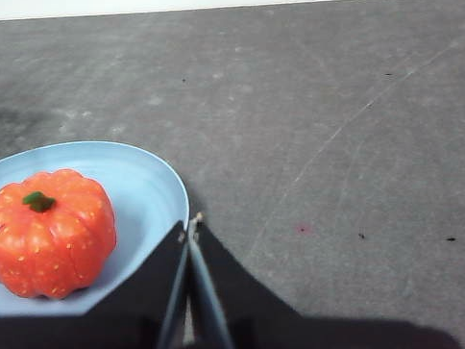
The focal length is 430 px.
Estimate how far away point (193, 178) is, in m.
0.354
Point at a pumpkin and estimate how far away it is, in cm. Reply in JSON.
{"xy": [46, 232], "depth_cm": 24.0}
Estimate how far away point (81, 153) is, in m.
0.368
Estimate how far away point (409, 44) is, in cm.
51.8
